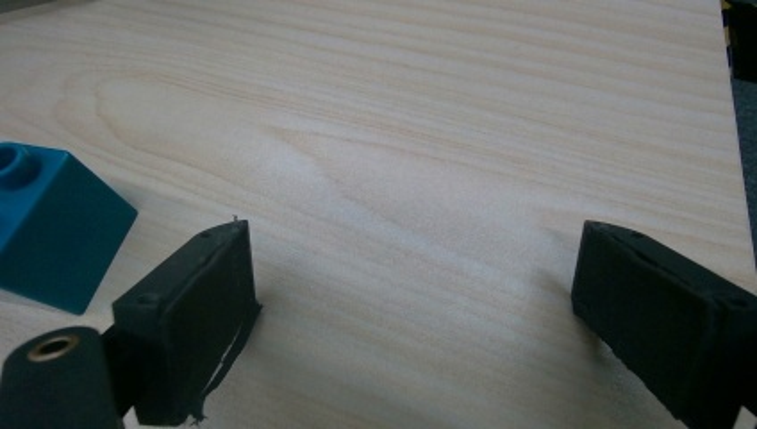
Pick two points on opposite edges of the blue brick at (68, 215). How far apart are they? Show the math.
Physical size ≈ 4.0 cm
Edges: (68, 152), (68, 311)
Size in pixels = 311 − 152 = 159 px
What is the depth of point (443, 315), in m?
0.099
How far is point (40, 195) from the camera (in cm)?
8.4
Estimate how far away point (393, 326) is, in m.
0.098
